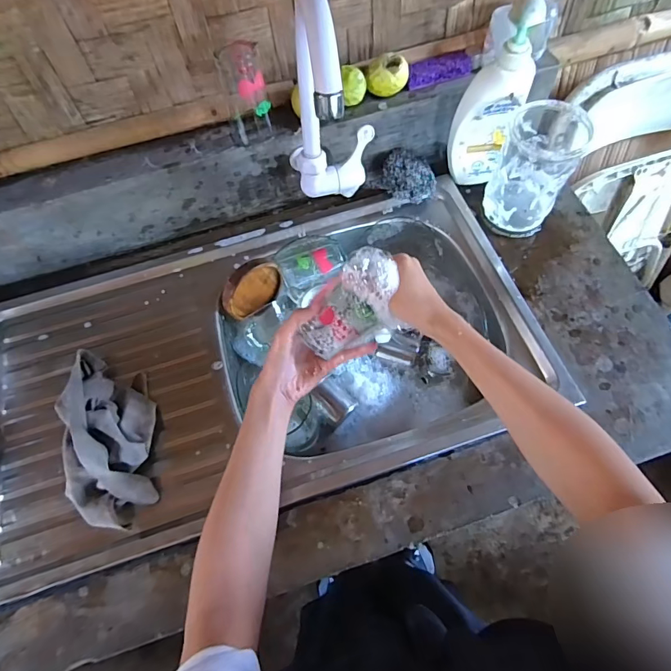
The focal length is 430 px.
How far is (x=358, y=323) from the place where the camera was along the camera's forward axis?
44.5 centimetres

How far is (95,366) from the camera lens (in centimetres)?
56.4

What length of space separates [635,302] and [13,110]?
2.805ft

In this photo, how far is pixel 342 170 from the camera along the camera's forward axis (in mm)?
587

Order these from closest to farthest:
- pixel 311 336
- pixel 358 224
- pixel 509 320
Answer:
1. pixel 311 336
2. pixel 509 320
3. pixel 358 224

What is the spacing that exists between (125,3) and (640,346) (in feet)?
2.485

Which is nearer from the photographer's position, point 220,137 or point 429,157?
point 220,137

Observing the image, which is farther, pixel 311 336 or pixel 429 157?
pixel 429 157

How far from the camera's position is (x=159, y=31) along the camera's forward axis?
52.6 centimetres

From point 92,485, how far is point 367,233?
0.511 meters

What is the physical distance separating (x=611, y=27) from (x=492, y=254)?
419 millimetres

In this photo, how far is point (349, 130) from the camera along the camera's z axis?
0.610 m

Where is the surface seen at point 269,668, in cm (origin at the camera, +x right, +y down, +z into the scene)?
(-16.8, 84.8, 108.9)

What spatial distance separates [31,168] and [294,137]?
364 millimetres

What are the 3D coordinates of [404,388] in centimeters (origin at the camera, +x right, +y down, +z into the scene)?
(10.0, 7.7, 62.3)

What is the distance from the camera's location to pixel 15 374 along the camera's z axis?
609mm

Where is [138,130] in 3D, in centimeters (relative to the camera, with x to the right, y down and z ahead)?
(-27.4, -28.6, 59.6)

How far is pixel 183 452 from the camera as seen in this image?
53.7 centimetres

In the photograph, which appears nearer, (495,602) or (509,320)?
(509,320)

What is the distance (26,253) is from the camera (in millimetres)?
620

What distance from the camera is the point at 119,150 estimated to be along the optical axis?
60.1 centimetres

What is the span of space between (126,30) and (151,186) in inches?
7.01

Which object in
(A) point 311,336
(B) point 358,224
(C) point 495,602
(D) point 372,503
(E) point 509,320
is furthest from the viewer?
(C) point 495,602
